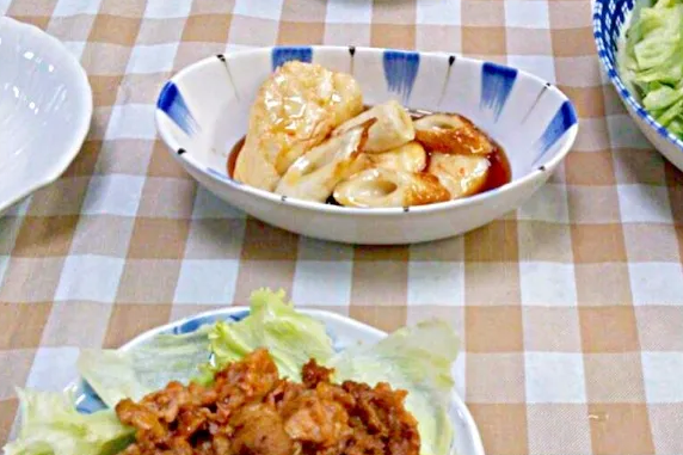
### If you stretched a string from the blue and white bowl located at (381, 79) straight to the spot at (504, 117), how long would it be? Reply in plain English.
Estimated: 71 mm.

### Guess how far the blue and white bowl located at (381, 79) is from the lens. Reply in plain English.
Roughly 691 mm from the viewpoint.

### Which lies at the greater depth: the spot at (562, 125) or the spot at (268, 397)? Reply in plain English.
the spot at (562, 125)

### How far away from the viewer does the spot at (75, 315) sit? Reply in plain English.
It's roughly 621 mm from the lens.

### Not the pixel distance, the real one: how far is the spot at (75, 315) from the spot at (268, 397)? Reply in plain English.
Estimated: 136 mm.

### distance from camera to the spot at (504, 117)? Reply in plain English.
About 680 mm.

